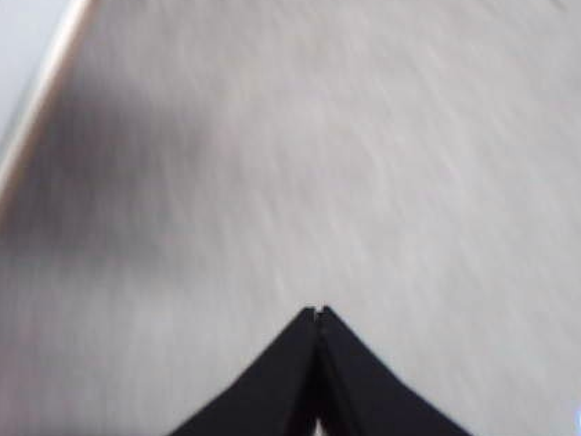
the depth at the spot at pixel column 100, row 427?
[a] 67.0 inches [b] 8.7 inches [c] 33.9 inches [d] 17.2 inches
b
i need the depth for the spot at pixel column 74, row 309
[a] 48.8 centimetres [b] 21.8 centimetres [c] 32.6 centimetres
b
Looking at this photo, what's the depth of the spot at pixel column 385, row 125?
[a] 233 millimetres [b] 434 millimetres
a
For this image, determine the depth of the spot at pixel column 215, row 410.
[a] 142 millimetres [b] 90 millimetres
b
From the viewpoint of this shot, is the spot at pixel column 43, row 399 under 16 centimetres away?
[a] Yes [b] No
b
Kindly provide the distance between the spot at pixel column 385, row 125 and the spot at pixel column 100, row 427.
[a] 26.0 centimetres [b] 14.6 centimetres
b
